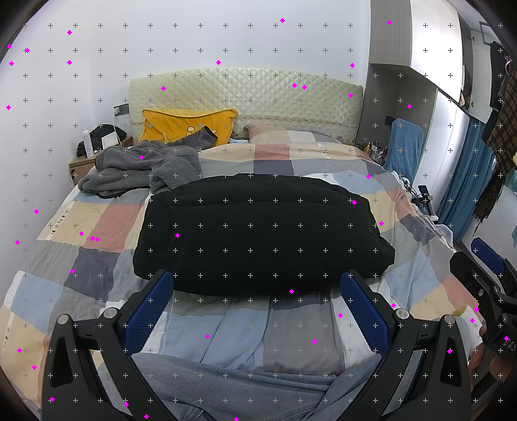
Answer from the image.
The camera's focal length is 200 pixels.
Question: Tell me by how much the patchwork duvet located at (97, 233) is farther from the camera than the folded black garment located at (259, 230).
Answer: The patchwork duvet located at (97, 233) is farther by 5.3 inches.

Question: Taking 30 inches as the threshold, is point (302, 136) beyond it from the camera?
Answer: Yes.

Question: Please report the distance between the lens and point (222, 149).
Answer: 36.2 inches, roughly.

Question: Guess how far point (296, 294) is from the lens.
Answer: Looks like 15.1 inches.

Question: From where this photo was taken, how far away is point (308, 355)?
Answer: Point (308, 355) sits about 11.0 inches away.

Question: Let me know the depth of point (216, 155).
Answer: Roughly 35.6 inches from the viewpoint.

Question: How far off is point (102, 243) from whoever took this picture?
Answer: 17.8 inches from the camera.

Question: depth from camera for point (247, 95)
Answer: Point (247, 95) sits about 45.6 inches away.

